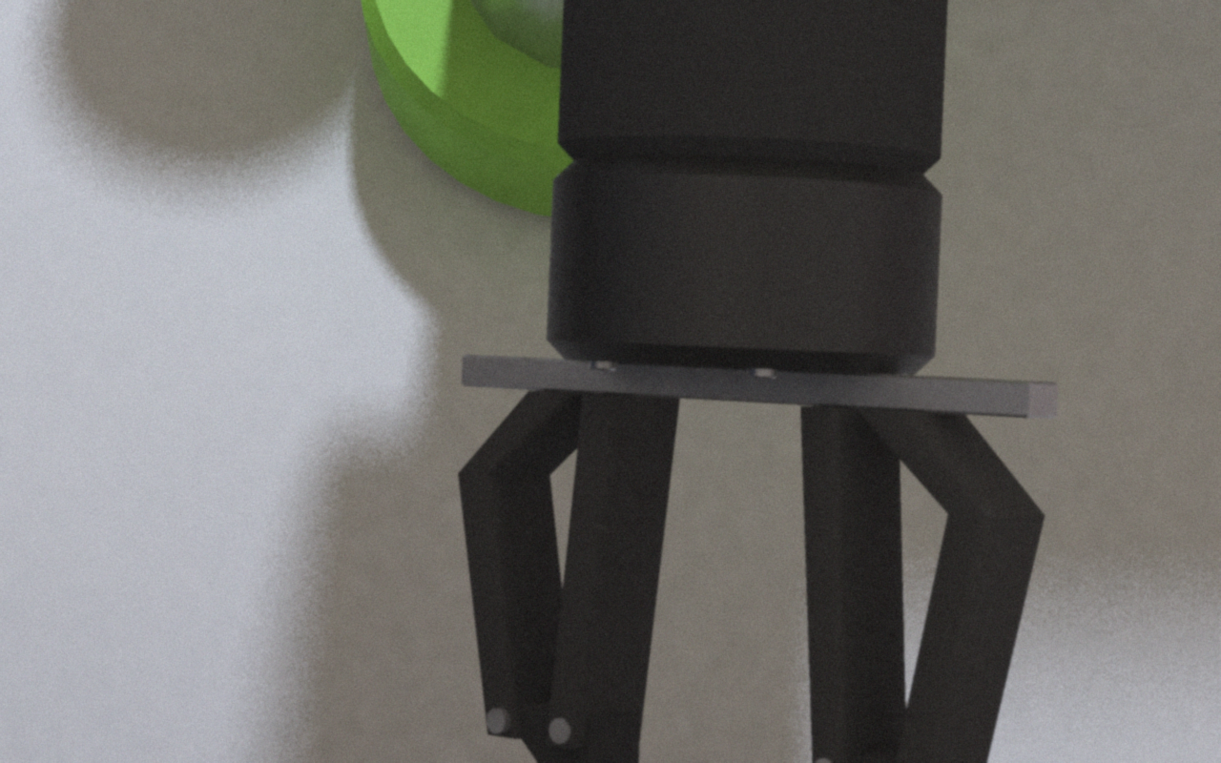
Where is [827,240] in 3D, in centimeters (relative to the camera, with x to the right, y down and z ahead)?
(3.5, -2.3, 45.5)

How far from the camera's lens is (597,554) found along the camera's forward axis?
1.622 ft

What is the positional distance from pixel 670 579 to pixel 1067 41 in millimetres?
199

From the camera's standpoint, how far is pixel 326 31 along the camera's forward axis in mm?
794

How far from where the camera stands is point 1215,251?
75.8 cm

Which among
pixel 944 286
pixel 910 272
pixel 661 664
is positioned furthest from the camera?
pixel 944 286

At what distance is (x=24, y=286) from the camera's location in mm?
760

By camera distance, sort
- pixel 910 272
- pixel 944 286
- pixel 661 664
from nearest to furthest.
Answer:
1. pixel 910 272
2. pixel 661 664
3. pixel 944 286

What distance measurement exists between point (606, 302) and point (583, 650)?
0.227 feet

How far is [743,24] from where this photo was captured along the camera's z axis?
453 mm

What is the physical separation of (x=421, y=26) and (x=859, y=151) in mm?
313

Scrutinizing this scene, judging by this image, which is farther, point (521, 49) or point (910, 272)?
point (521, 49)

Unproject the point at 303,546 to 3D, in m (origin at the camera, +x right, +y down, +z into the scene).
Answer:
(-0.080, 0.043, 0.725)

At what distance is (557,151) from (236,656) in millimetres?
156

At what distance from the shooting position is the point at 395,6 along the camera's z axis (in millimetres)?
756

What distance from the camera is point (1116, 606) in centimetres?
71.3

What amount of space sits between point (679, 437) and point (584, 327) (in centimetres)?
27.1

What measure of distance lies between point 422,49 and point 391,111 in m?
0.033

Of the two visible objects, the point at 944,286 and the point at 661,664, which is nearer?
the point at 661,664

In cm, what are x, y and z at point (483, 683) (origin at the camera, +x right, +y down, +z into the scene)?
(-2.3, 5.5, 51.1)

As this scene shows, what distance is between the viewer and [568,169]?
1.569ft

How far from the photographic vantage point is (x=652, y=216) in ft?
1.501
